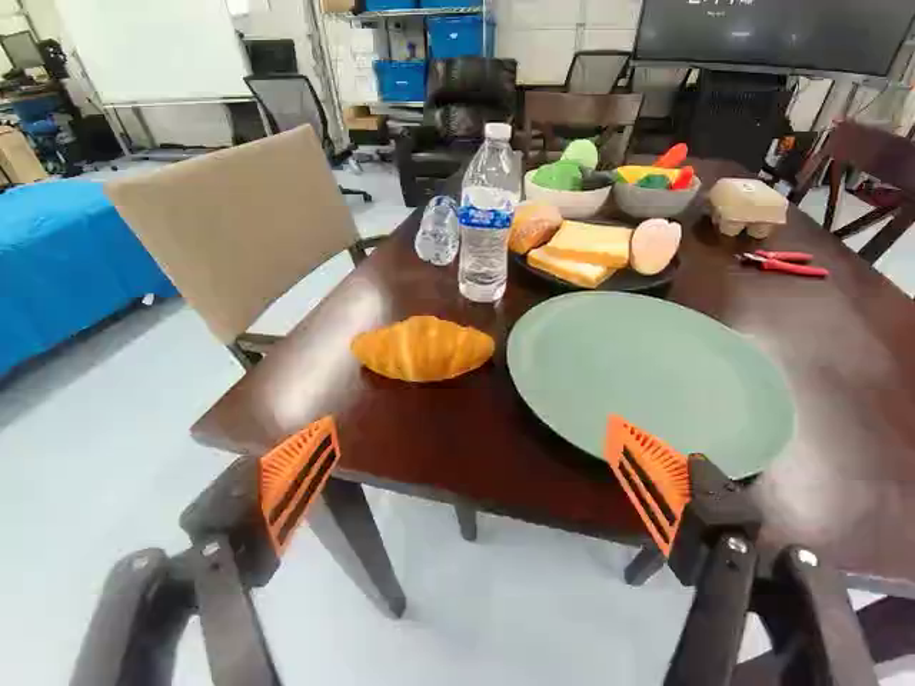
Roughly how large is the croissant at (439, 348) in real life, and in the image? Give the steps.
Physical size ≈ 14.1 cm
Edges: (352, 348), (493, 348)
Apparent size = 493 - 352 = 141 px
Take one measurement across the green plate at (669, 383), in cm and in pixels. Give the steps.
Physical size ≈ 24.8 cm
Edges: (508, 359), (791, 402)
Apparent size = √((791 - 508)² + (402 - 359)²) = 286 px
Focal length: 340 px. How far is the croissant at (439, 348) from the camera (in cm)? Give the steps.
Distance from the camera = focal length × physical size / apparent size = 340 × 14.1 / 141 = 34.0 cm
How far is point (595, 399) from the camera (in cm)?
30.7
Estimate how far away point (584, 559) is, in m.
0.838
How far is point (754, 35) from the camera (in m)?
2.354
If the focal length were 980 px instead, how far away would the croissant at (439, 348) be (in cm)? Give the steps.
Distance from the camera = focal length × physical size / apparent size = 980 × 14.1 / 141 = 98.0 cm
